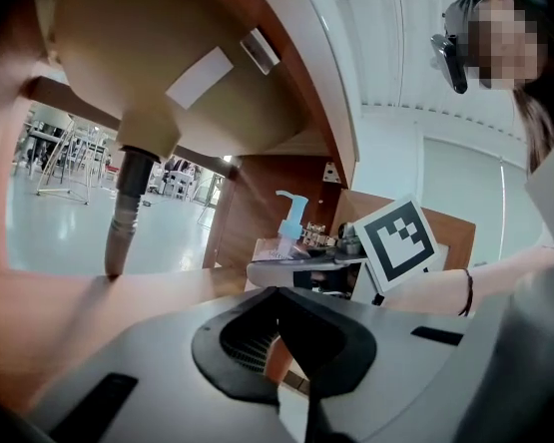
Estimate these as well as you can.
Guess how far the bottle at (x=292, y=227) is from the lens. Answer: 17.8 cm
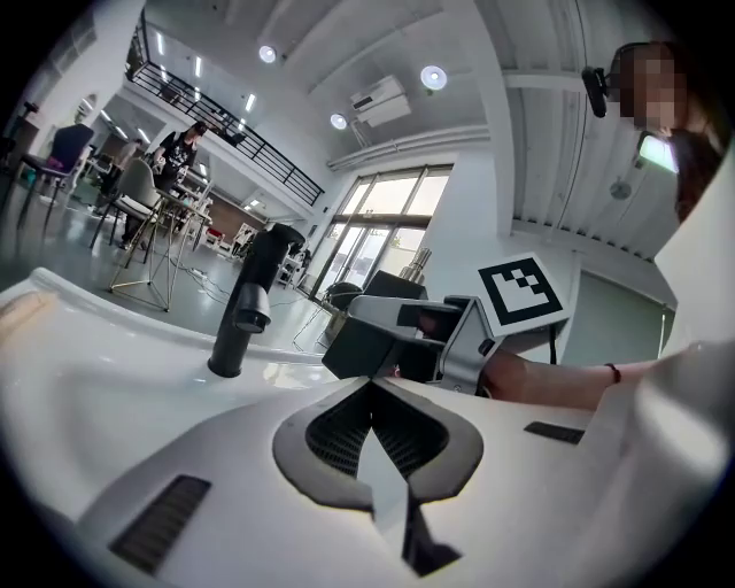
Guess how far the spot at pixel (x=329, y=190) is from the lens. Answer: 558.2 cm
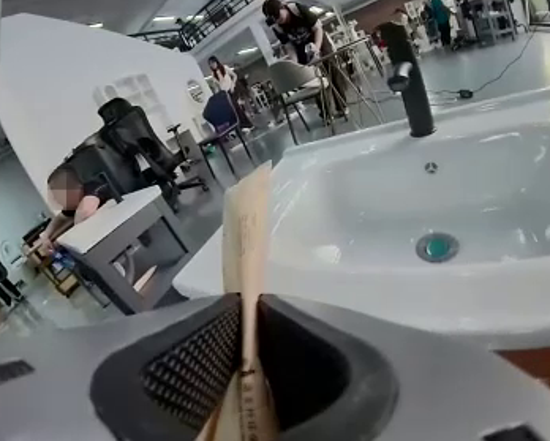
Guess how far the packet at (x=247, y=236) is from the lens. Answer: 12.1 cm
